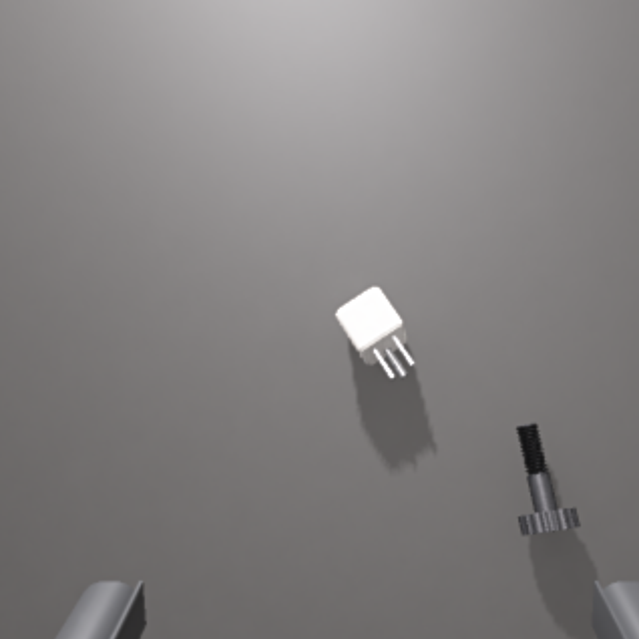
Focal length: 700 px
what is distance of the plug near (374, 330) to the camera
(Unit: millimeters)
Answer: 373 millimetres
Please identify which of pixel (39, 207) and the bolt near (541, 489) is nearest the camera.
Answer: the bolt near (541, 489)
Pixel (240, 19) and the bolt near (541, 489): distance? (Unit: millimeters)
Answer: 381 millimetres
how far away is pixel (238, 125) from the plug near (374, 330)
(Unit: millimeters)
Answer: 193 millimetres
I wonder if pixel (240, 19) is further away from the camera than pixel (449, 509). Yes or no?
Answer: yes
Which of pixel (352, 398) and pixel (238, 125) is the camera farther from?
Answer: pixel (238, 125)
